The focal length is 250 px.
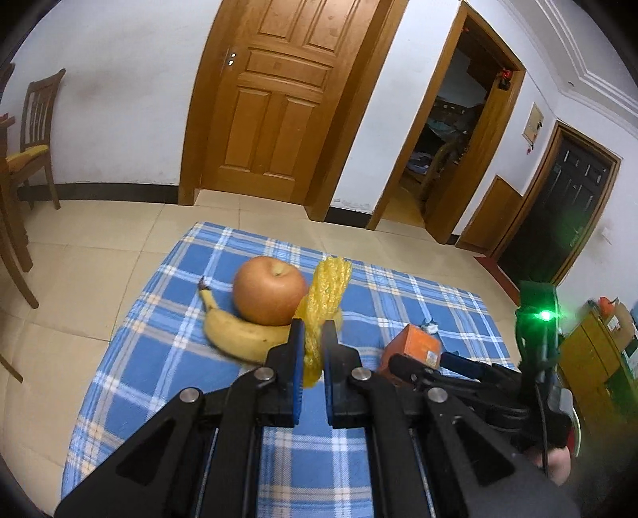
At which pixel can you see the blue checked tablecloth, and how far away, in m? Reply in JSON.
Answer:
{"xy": [168, 343], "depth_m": 0.186}

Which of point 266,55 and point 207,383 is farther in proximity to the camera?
point 266,55

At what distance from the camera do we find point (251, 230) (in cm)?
136.2

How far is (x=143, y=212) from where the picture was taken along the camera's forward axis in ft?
3.84

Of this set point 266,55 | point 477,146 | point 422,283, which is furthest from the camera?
point 477,146

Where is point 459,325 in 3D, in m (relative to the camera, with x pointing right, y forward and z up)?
(0.227, 0.334, -0.098)

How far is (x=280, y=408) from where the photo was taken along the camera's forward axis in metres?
0.07

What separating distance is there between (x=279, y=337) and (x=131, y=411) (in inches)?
5.76

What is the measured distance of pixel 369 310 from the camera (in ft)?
1.00

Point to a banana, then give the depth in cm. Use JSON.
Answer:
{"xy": [239, 339], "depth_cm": 18.9}

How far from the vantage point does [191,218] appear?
1274 millimetres

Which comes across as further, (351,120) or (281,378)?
(351,120)

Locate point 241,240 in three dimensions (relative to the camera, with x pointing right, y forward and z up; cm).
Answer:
(-10.7, 33.9, 3.4)

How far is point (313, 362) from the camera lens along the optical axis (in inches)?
4.43

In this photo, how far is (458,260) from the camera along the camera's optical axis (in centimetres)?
201.5

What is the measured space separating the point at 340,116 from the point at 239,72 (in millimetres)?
708

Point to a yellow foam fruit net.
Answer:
(324,303)

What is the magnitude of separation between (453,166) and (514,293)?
149.7 centimetres

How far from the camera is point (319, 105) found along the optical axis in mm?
1346

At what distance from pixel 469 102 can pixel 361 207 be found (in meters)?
2.92

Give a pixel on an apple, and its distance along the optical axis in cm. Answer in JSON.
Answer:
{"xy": [269, 291], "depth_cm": 20.6}
